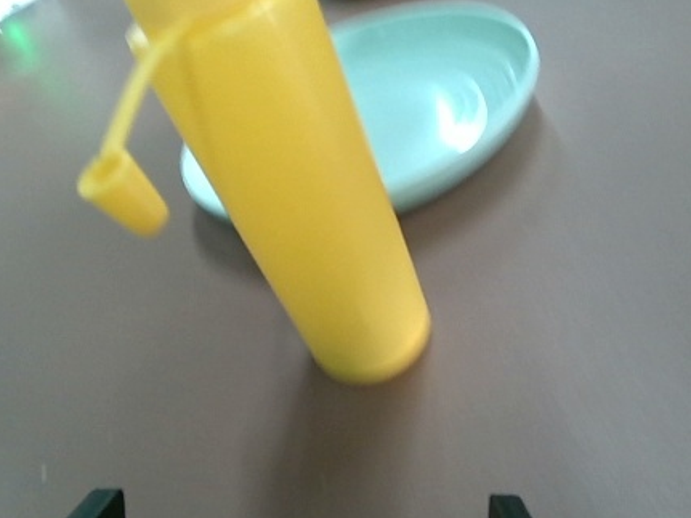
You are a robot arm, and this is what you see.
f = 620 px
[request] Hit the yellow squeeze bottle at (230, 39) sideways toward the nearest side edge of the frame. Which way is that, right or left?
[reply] Left
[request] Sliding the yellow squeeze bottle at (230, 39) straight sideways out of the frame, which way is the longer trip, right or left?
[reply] Right
